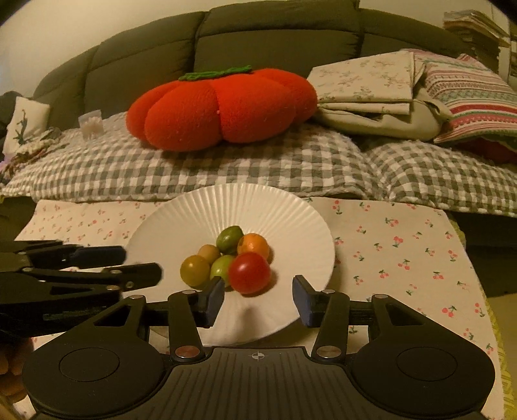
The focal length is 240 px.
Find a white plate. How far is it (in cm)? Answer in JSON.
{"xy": [189, 222], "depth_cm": 27.8}
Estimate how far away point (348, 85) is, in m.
0.435
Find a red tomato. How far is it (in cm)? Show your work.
Position in the image: (248, 271)
Opposite edges: (228, 276), (270, 269)
Size in pixels = √((270 - 228)² + (276 - 269)²) = 43 px
Physical size ≈ 3.6 cm
Depth = focal length · physical size / size in pixels = 240 · 3.6 / 43 = 20.1 cm
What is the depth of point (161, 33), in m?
0.670
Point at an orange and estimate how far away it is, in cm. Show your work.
Position in the image: (252, 242)
Opposite edges: (239, 242), (269, 248)
Size in pixels = √((269 - 239)² + (248 - 242)²) = 31 px
Physical size ≈ 3.1 cm
Depth = focal length · physical size / size in pixels = 240 · 3.1 / 31 = 24.0 cm
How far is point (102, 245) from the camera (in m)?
0.281
